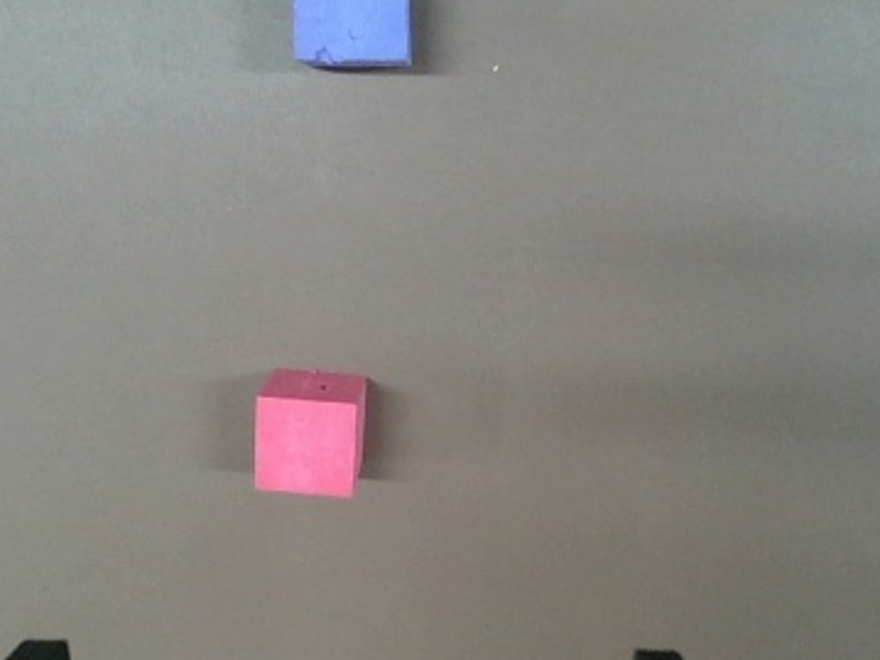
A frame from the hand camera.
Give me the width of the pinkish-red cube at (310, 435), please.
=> The true width of the pinkish-red cube at (310, 435) is 6.7 centimetres.
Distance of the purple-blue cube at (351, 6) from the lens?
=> The distance between the camera and the purple-blue cube at (351, 6) comes out to 50.7 centimetres.
